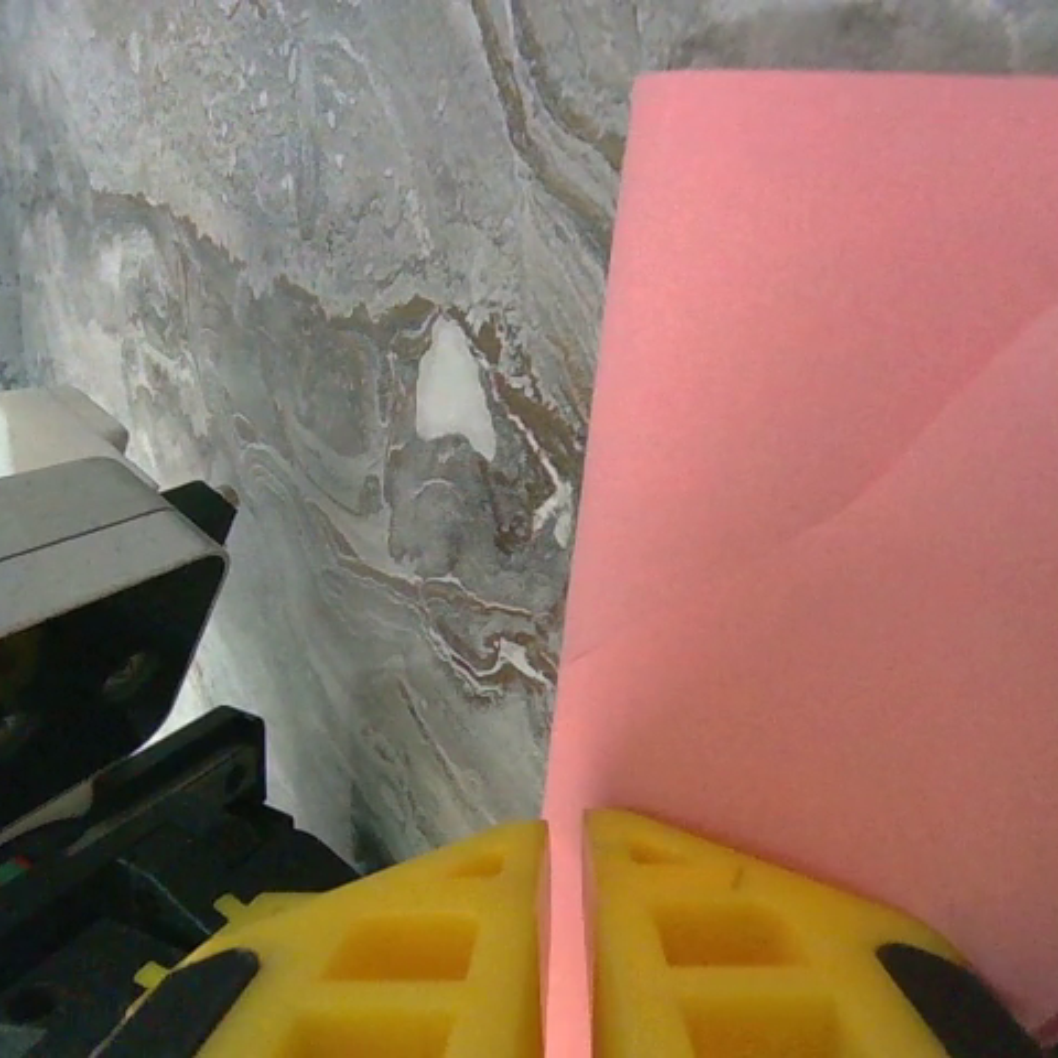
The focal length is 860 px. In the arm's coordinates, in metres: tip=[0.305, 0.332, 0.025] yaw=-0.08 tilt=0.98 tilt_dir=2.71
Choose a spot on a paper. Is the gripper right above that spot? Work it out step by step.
Paper: at (911, 508)
Spot straight below the gripper: (599, 844)
Gap right in the image ≈ 0.036 m
Gap up in the image ≈ 0.041 m
Image right, in the arm's axes = (cos(yaw), sin(yaw)) = (cos(-0.08), sin(-0.08)) = (0.997, -0.080)
Image up, in the arm's axes = (-sin(yaw), cos(yaw)) = (0.080, 0.997)
Move = gap right × image right + gap up × image up = 0.036 × (0.997, -0.080) + 0.041 × (0.080, 0.997) = (0.039, 0.038) m
Target = tip + move = (0.305, 0.332) + (0.039, 0.038) = (0.344, 0.370) m
Length of the move = √(0.039² + 0.038²) = 0.054 m
Lined up (within 0.02 m)? 0.054 ≥ 0.02, so no
